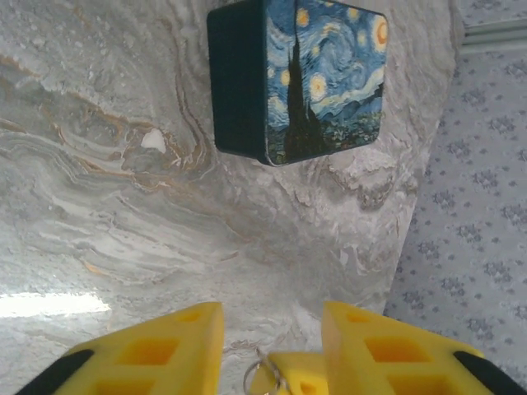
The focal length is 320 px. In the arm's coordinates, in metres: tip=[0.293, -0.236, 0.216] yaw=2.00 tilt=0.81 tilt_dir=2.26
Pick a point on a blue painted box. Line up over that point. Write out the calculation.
Blue painted box: pixel (297, 65)
Where the gripper would land: (74, 197)
Offset right in the image ≈ 0.149 m
Offset up in the image ≈ 0.093 m
Image right, in the arm's axes = (cos(yaw), sin(yaw)) = (cos(2.00), sin(2.00)) = (-0.416, 0.909)
Image up, in the arm's axes = (-sin(yaw), cos(yaw)) = (-0.909, -0.416)
Move = offset right × image right + offset up × image up = 0.149 × (-0.416, 0.909) + 0.093 × (-0.909, -0.416) = (-0.147, 0.097) m
Target = tip + move = (0.293, -0.236) + (-0.147, 0.097) = (0.146, -0.139) m
Length of the move = √((-0.147)² + 0.097²) = 0.176 m
Already lined up (within 0.02 m)? 0.176 ≥ 0.02, so no
